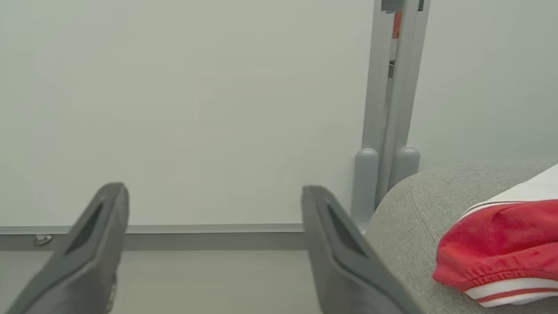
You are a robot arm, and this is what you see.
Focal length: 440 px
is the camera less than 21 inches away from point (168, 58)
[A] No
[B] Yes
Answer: [A] No
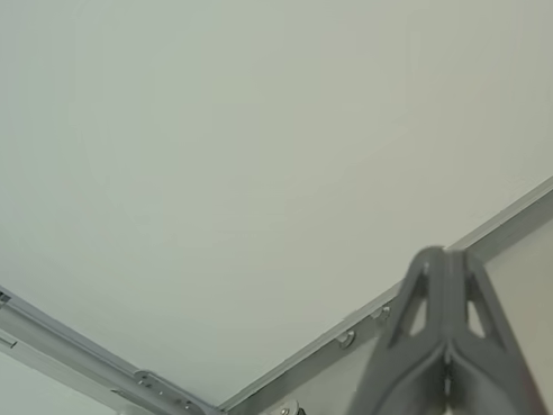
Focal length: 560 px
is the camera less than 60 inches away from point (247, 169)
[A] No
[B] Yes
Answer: [B] Yes
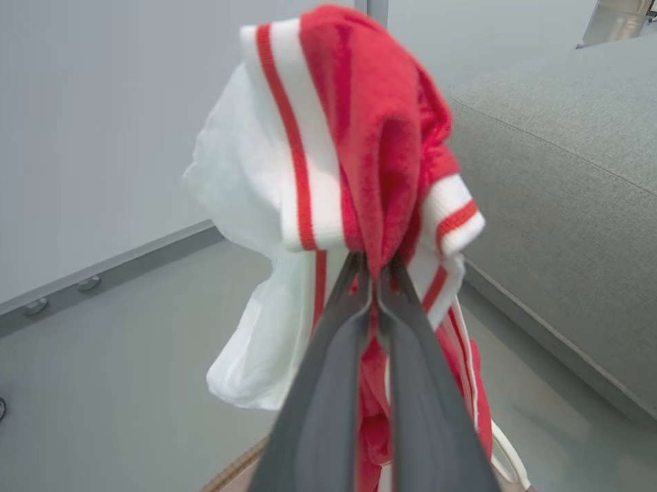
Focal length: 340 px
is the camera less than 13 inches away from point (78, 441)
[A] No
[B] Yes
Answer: [A] No
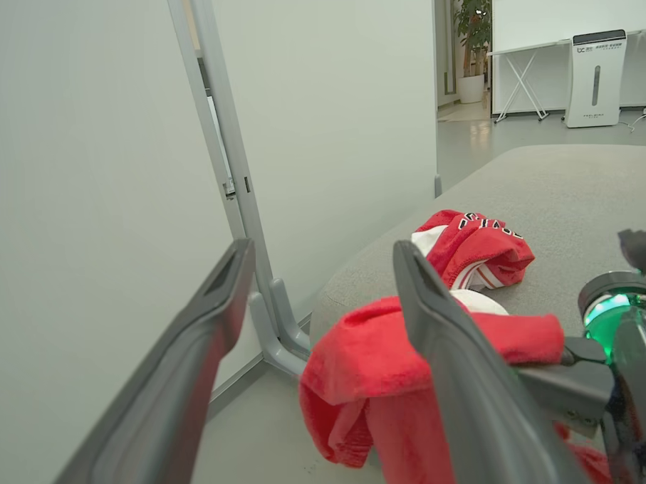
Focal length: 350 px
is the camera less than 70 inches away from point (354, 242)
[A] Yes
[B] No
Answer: [A] Yes
